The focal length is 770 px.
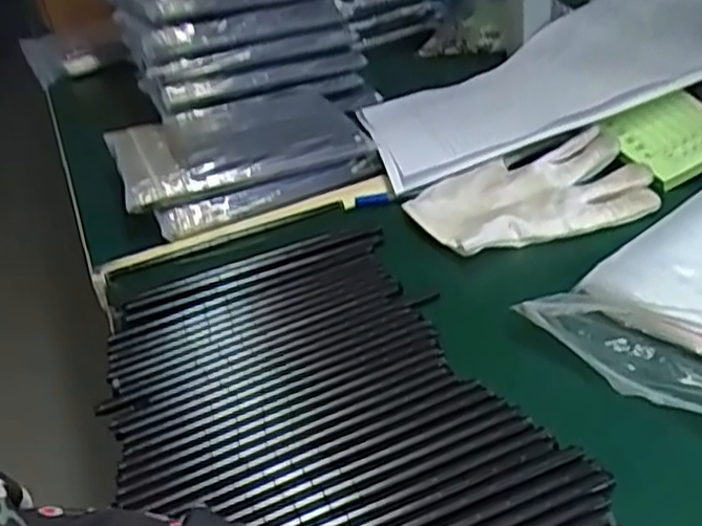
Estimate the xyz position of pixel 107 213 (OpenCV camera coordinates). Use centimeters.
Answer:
(-21.5, -4.4, 67.6)

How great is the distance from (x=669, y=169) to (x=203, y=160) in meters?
0.34

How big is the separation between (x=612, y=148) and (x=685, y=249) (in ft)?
0.53

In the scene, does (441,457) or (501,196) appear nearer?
(441,457)

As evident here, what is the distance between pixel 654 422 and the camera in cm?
34.9

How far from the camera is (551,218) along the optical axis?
508 millimetres

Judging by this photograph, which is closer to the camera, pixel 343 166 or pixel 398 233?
pixel 398 233

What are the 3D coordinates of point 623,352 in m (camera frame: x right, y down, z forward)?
(0.139, 0.046, 0.401)

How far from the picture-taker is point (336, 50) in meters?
0.76

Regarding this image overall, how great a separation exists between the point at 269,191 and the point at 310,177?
3.4 centimetres

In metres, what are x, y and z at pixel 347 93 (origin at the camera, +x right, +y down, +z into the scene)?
(-0.003, -0.169, 0.772)

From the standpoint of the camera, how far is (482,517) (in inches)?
12.67

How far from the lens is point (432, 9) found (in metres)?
0.99

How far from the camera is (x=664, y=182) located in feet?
1.76

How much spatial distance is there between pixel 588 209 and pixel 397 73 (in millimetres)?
363

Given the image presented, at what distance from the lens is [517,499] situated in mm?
328

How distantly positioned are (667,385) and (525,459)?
0.286ft

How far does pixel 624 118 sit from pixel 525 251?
156 mm

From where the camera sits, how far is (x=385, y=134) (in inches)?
25.42

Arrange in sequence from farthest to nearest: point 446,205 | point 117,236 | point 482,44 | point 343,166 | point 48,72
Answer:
point 48,72 → point 482,44 → point 117,236 → point 343,166 → point 446,205

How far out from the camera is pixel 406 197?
569 mm

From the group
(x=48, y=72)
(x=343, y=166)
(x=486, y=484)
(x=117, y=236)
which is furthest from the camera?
(x=48, y=72)
